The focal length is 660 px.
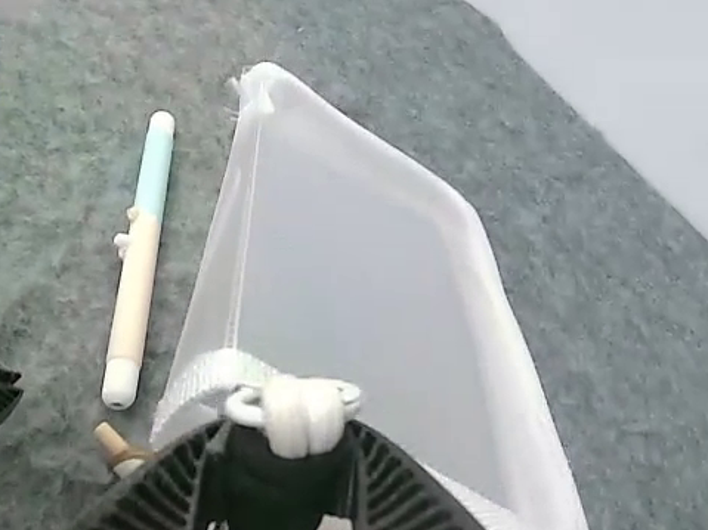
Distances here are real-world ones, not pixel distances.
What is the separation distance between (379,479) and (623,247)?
14.04 inches

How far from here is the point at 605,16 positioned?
0.45m

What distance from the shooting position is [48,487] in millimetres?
196

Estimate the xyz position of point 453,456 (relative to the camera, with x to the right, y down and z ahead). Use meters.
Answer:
(0.038, 0.074, 0.256)

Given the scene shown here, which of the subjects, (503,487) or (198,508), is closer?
(198,508)

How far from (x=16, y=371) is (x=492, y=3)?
0.42 meters

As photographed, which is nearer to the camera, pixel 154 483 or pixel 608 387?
pixel 154 483

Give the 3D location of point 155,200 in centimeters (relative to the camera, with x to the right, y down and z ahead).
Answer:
(-8.1, -2.7, 27.1)

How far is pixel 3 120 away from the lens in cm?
27.6

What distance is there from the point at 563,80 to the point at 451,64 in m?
0.08

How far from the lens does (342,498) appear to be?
4.69 inches

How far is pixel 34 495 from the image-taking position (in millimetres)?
193

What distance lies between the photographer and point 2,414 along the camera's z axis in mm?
184

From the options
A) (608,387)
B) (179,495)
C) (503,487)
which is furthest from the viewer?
(608,387)

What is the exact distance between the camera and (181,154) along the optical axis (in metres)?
0.31

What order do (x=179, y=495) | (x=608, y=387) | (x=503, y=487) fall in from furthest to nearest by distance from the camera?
(x=608, y=387)
(x=503, y=487)
(x=179, y=495)

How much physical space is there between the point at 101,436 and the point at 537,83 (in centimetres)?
39.2

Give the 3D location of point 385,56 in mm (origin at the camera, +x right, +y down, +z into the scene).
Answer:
(20, -135, 440)

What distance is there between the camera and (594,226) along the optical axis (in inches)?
16.66

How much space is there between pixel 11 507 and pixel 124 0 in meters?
0.28

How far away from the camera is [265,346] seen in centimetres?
24.2

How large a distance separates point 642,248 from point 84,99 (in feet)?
1.09
